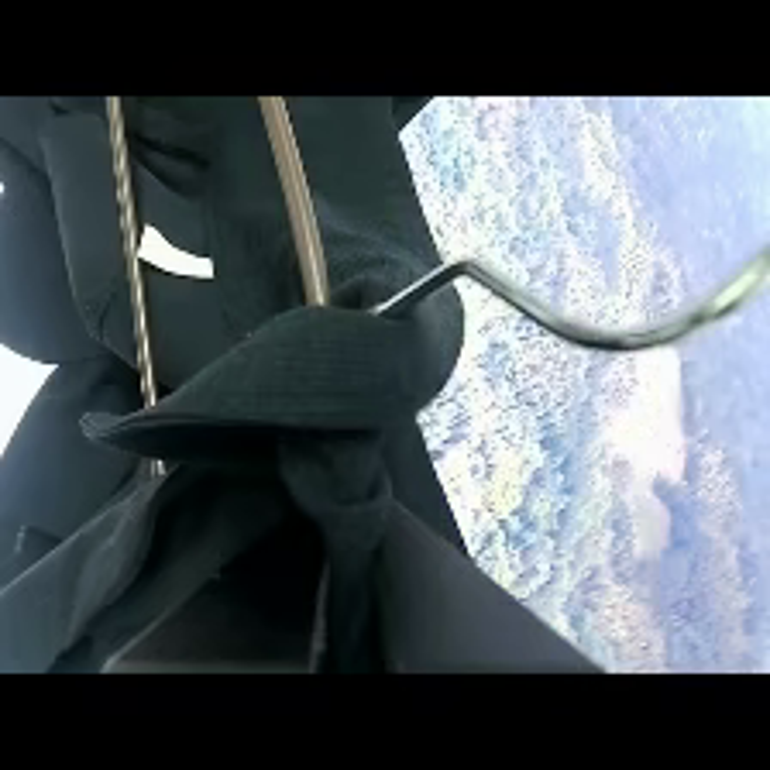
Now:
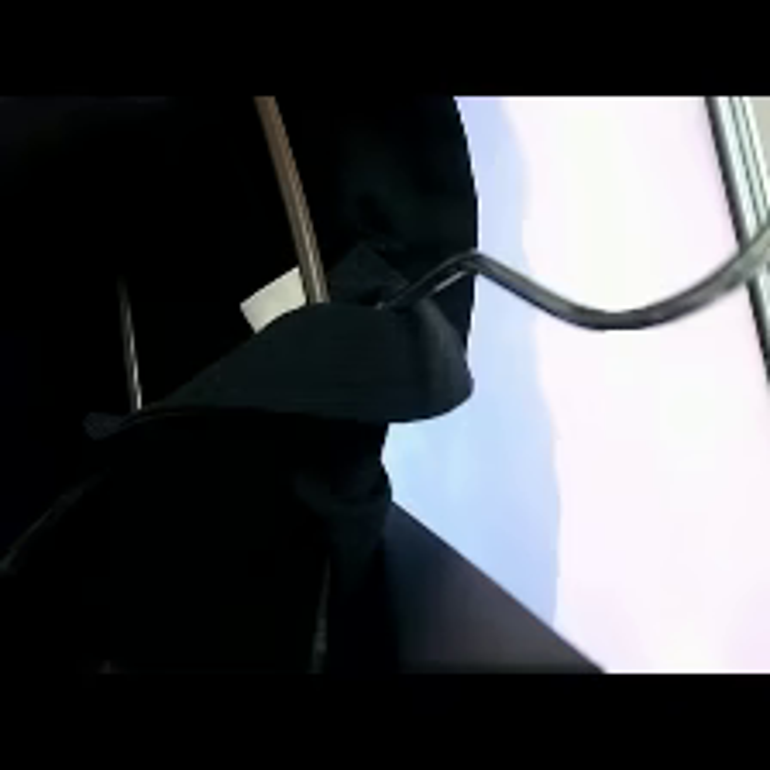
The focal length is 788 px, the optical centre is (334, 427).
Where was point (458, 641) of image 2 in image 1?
on the gripper
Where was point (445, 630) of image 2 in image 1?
on the gripper
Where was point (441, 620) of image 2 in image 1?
on the gripper
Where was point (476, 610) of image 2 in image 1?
on the gripper
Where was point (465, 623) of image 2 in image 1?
on the gripper
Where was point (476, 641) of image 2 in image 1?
on the gripper
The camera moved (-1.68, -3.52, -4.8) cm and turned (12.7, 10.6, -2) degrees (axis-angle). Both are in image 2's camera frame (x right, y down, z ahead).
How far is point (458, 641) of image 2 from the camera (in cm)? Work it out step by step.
In image 1: it moves with the camera, so can't triangulate
Depth by eye: about 10.3 cm
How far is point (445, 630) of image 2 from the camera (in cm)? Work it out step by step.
In image 1: it moves with the camera, so can't triangulate
Depth by eye: about 10.8 cm
